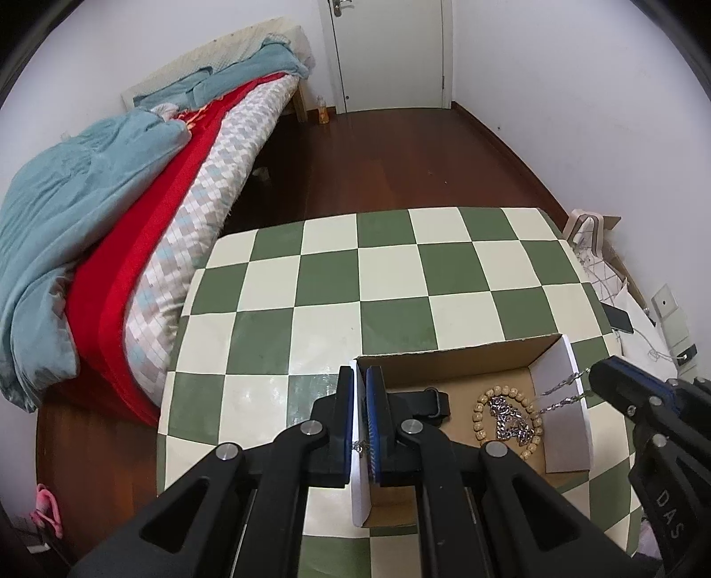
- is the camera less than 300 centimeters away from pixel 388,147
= yes
